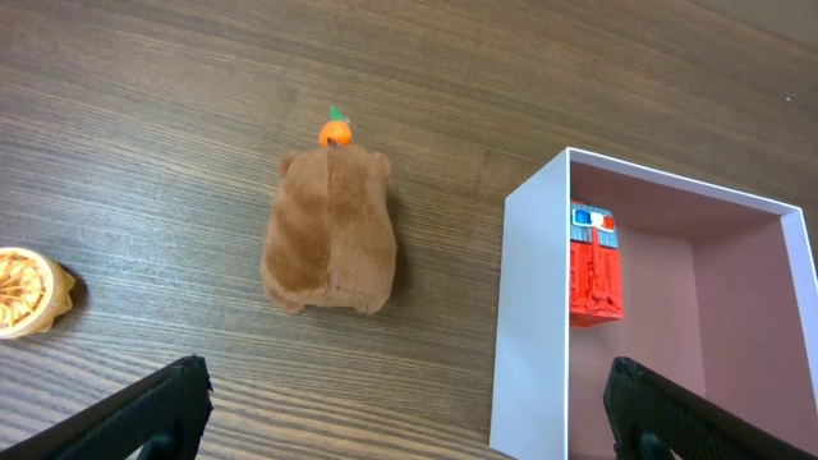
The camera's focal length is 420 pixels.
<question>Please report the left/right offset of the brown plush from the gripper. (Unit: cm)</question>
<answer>left: 4.1 centimeters</answer>
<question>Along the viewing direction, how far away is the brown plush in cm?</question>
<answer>21.9 centimeters</answer>
